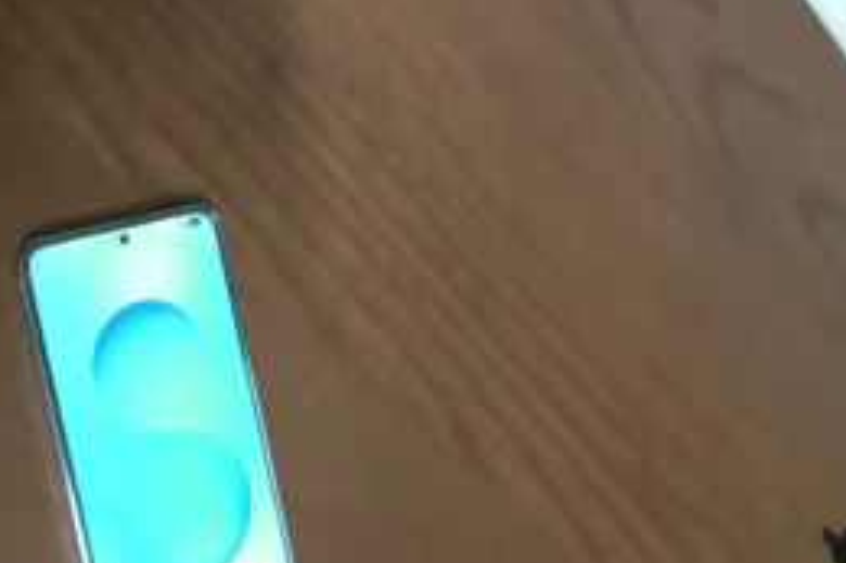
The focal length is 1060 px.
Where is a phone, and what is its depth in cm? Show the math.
Position in the image: (131, 310)
Endpoints: (62, 470), (262, 427)
Size in the image = sqrt((262 - 62)^2 + (470 - 427)^2) = 205 px
Actual size: about 6.9 cm
Distance = focal length * actual size / size in the image = 1060 * 6.9 / 205 = 35.7 cm
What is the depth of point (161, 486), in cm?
34.0
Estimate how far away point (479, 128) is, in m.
0.447
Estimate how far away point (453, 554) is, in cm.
41.6
